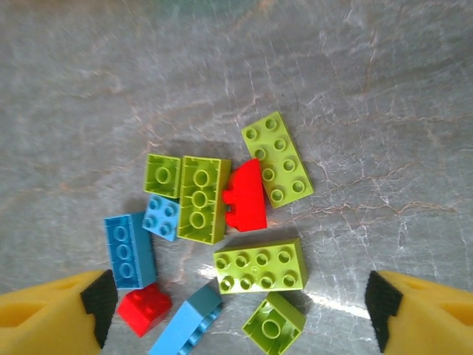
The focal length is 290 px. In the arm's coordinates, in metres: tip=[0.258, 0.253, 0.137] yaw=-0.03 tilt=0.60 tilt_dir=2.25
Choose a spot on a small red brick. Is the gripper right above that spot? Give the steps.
Small red brick: at (145, 306)
Where the gripper would land: (311, 221)
Offset right in the image: about -0.130 m
Offset up in the image: about -0.075 m
Image right, in the arm's axes = (cos(yaw), sin(yaw)) = (cos(-0.03), sin(-0.03)) = (1.000, -0.030)
Image up, in the arm's axes = (-sin(yaw), cos(yaw)) = (0.030, 1.000)
Move = offset right * image right + offset up * image up = -0.130 * (1.000, -0.030) + (-0.075) * (0.030, 1.000) = (-0.132, -0.071) m
New position = tip + move = (0.258, 0.253) + (-0.132, -0.071) = (0.126, 0.182) m
Length of the move = sqrt((-0.132)^2 + (-0.071)^2) = 0.150 m
Lined up (within 0.02 m)? 0.150 >= 0.02, so no
